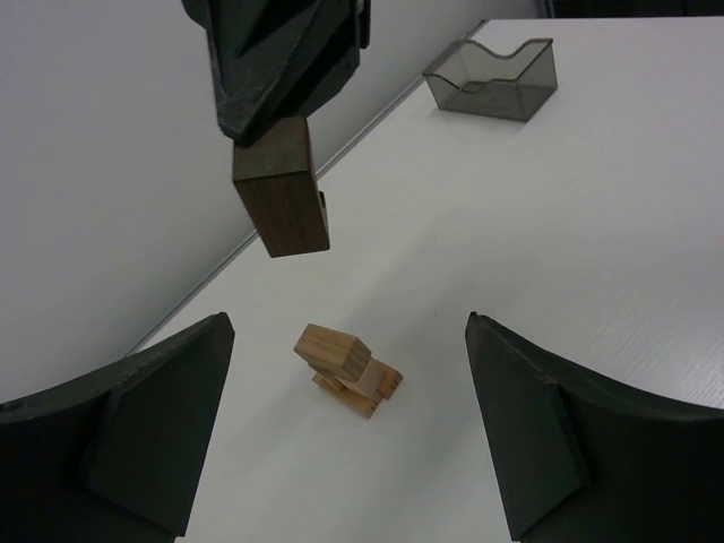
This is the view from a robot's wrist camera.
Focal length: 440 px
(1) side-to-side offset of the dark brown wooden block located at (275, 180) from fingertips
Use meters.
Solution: 0.027 left
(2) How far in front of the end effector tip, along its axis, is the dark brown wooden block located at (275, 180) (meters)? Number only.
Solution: 0.051
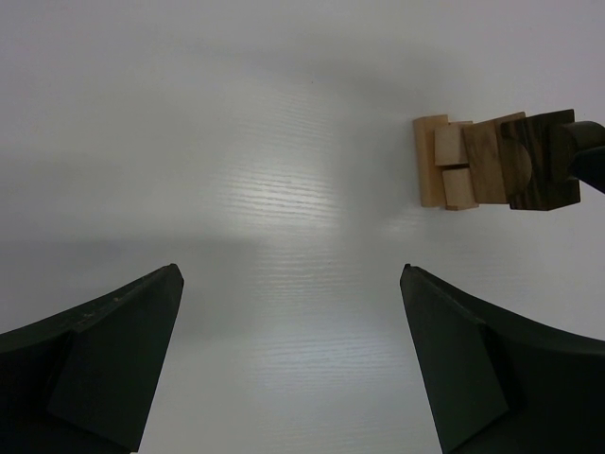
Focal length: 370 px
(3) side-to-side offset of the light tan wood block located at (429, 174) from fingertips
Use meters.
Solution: 0.110 right
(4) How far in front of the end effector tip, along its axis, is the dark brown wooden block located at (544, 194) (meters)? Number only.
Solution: 0.081
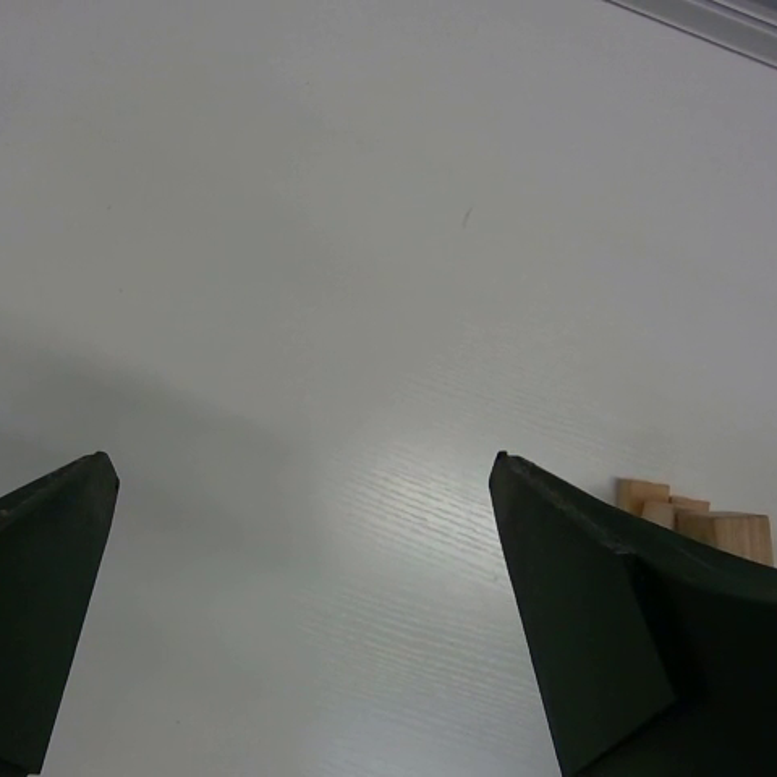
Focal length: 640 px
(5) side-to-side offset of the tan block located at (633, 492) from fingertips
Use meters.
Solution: 0.186 right
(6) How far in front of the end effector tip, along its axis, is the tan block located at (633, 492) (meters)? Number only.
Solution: 0.107
